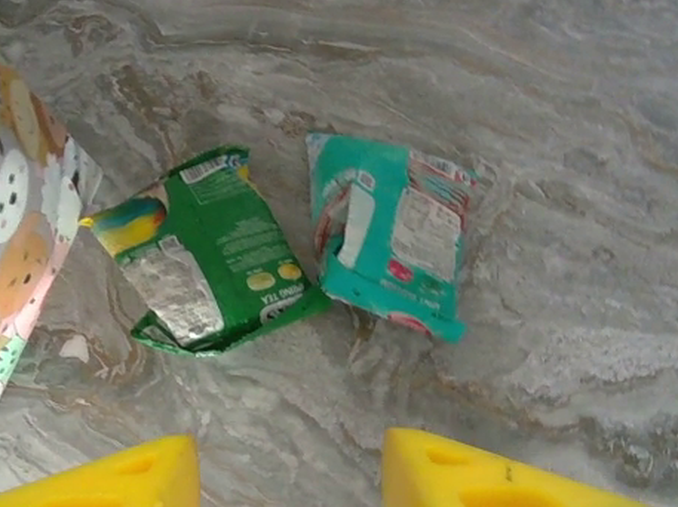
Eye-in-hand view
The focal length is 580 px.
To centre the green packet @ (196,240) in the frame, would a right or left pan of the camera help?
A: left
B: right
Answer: A: left
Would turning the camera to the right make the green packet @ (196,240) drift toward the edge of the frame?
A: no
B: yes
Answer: B: yes
